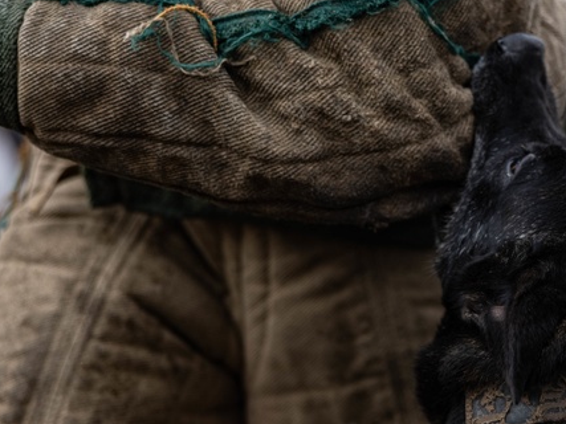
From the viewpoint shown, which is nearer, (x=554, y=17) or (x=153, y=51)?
(x=153, y=51)

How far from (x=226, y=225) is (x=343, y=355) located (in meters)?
0.31

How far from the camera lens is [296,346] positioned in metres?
2.20

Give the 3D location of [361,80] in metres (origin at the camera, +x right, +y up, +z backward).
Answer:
(0.11, 0.19, -1.79)

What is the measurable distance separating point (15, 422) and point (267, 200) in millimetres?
648

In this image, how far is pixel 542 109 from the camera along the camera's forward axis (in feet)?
6.49

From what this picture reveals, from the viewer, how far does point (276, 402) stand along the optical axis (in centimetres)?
225

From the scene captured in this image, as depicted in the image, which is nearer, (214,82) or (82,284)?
(214,82)

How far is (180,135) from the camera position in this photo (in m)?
1.78

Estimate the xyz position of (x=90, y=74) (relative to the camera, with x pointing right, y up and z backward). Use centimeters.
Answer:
(-26, 19, -173)

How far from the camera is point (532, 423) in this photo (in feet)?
6.01

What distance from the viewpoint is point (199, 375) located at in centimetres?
227

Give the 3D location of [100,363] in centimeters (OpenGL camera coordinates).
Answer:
(-32, -26, -221)

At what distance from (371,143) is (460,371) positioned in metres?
0.40

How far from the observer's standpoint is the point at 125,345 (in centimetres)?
222

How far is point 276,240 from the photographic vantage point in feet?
7.21

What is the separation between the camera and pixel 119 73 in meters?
1.73

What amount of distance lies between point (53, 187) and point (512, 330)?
37.4 inches

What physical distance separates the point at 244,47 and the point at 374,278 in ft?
2.01

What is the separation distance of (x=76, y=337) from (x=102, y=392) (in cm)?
11

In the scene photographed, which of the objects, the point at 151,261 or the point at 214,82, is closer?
the point at 214,82
